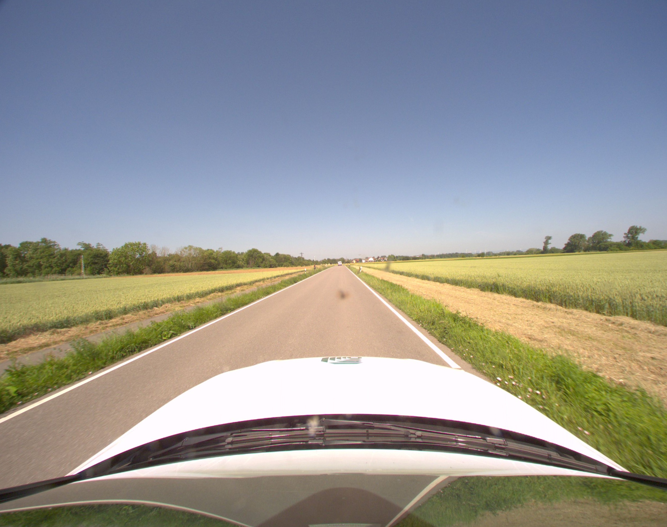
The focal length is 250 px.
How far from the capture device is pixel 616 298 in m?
7.99

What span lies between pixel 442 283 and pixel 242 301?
1469 cm

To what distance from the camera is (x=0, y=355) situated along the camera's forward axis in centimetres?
591

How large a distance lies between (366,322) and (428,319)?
5.04 ft

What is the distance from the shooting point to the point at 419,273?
2644 cm

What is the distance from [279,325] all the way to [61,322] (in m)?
8.10

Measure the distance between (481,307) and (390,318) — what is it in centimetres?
505

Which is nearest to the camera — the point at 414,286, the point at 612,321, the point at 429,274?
the point at 612,321

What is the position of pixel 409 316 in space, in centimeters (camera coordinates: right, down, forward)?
(198, 150, 695)

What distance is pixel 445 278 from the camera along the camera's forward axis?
19.8m

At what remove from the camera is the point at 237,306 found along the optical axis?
9989 mm

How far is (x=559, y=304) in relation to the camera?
32.6 ft

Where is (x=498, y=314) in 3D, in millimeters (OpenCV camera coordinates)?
(5540, 1779, 8623)

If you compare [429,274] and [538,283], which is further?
[429,274]

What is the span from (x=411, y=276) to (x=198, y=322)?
82.8ft

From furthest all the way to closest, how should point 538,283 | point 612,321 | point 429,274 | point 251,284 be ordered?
point 251,284 → point 429,274 → point 538,283 → point 612,321

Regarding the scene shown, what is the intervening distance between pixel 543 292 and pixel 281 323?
10.9 metres

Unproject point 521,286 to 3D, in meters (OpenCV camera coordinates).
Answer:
(8.90, 1.18, 12.11)

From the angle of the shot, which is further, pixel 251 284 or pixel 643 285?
pixel 251 284

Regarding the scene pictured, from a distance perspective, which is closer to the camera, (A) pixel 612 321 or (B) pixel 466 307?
(A) pixel 612 321

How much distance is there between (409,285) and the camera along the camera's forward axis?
17.8 m

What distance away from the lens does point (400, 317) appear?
690 cm

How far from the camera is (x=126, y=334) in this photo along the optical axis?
545 centimetres
